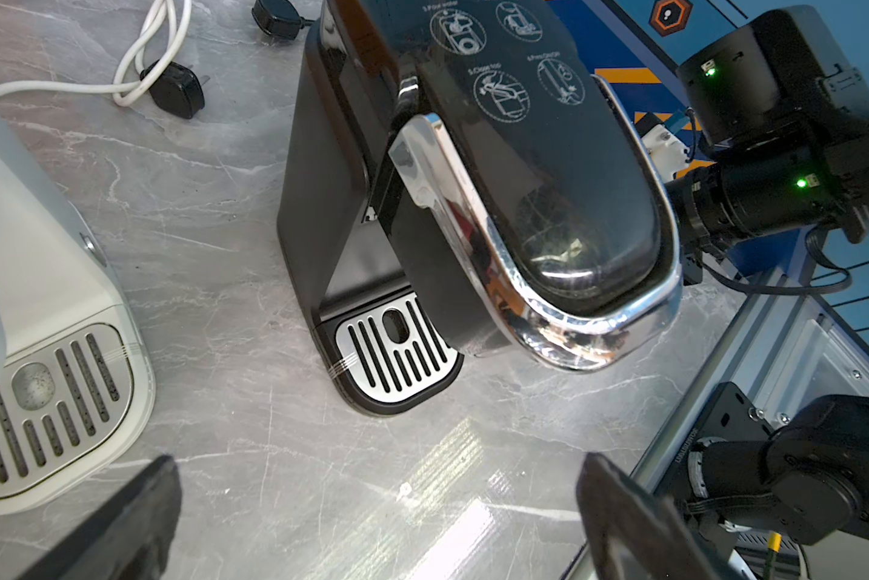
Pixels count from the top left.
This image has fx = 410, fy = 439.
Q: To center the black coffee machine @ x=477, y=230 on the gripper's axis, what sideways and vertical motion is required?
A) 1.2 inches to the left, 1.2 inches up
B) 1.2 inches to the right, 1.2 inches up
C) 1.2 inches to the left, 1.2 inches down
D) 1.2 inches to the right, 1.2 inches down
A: B) 1.2 inches to the right, 1.2 inches up
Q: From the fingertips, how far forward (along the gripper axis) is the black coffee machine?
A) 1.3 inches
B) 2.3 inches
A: B) 2.3 inches
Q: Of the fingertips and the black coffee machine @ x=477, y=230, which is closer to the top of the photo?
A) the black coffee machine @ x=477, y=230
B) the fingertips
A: A) the black coffee machine @ x=477, y=230
